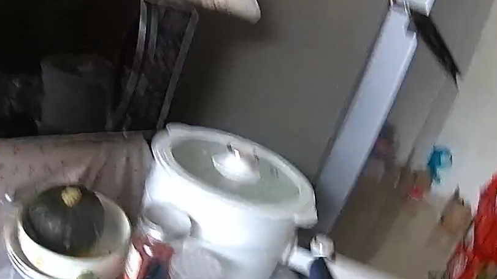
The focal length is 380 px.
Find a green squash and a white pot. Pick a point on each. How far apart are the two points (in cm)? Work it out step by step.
Green squash: at (64, 218), depth ≈ 41.7 cm
White pot: at (245, 198), depth ≈ 45.3 cm
Offset across the image ≈ 21.8 cm
Depth offset = 45.3 - 41.7 = 3.6 cm
Straight-line distance = √(offset across the image² + depth offset²) = √(21.8² + 3.6²) = 22.1 cm
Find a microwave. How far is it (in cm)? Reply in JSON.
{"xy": [33, 46], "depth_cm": 43.0}
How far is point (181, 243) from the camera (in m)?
0.416
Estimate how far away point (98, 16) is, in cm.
47.6
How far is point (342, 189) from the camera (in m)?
0.667
